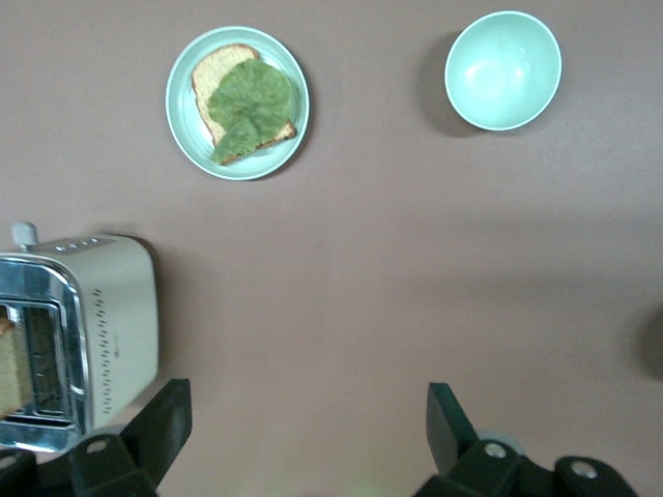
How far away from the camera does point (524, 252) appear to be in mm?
567

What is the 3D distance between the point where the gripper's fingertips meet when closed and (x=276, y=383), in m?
0.509

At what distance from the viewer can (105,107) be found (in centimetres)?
58.4

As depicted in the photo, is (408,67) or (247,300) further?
(247,300)

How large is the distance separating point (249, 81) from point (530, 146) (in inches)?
15.27

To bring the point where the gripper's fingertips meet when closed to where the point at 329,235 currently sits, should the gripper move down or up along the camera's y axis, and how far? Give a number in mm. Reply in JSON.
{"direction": "up", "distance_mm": 88}

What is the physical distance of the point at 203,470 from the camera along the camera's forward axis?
0.690m

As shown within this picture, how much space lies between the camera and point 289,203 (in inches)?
23.07

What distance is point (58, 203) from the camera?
0.619 m

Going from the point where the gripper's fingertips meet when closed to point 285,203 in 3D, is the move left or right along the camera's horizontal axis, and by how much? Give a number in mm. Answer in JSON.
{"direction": "left", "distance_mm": 62}

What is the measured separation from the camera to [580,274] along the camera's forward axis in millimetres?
566

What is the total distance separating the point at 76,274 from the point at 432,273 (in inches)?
18.06

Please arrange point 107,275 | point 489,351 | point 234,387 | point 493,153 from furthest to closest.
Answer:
point 234,387
point 489,351
point 493,153
point 107,275

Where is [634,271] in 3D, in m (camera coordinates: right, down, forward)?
(0.420, 0.026, 0.558)

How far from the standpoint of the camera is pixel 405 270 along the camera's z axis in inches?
23.15

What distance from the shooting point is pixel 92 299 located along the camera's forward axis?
0.476 metres

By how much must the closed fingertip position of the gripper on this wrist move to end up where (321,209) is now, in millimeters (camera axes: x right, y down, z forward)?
(-9, -125, 419)

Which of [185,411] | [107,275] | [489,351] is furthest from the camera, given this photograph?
[489,351]

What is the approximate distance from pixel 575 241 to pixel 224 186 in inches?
19.98

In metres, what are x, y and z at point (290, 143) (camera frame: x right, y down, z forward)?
(-0.061, -0.152, 0.555)

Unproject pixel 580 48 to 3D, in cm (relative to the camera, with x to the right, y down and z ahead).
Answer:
(31.7, -26.4, 51.3)

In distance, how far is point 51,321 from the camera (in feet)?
1.570

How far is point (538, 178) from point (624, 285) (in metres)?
0.198

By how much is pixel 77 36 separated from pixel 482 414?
0.820m

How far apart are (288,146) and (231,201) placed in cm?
12.0

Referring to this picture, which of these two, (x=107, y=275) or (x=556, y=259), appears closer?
(x=107, y=275)

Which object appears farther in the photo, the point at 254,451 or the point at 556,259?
the point at 254,451
